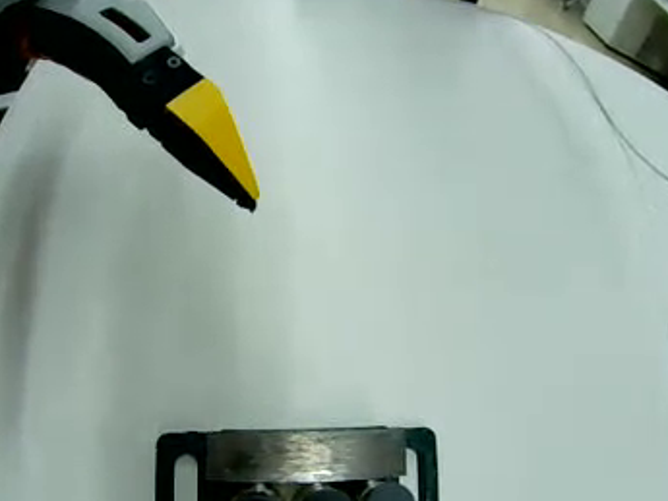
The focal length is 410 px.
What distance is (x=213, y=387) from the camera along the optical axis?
0.187 meters

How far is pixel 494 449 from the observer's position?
193 mm

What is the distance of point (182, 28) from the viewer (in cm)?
34.7

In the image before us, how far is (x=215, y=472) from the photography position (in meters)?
0.130

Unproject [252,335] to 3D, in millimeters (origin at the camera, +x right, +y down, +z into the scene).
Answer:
(-41, 43, 204)

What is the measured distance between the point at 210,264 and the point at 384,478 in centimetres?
14.5

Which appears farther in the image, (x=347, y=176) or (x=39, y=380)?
(x=347, y=176)

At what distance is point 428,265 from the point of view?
0.242 meters

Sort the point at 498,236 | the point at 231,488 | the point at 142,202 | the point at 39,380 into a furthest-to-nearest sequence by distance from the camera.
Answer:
the point at 498,236 → the point at 142,202 → the point at 39,380 → the point at 231,488

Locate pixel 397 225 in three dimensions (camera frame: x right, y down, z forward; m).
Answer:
(0.040, -0.016, 0.253)

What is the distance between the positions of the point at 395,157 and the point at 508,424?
185 millimetres

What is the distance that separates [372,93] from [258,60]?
99 mm

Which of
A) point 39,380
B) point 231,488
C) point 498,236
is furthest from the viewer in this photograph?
point 498,236

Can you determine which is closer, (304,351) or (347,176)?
(304,351)

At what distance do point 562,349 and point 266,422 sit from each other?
0.621 feet

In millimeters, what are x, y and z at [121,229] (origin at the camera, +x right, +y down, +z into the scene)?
(-126, -16, 224)

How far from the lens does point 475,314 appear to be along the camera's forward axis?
0.760 feet

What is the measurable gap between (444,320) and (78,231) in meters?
0.225

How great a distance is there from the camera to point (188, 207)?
0.778ft

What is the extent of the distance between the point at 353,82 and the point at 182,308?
9.02 inches

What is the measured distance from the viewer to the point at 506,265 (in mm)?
253

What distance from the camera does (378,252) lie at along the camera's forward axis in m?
0.241

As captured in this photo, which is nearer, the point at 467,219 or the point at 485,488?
the point at 485,488
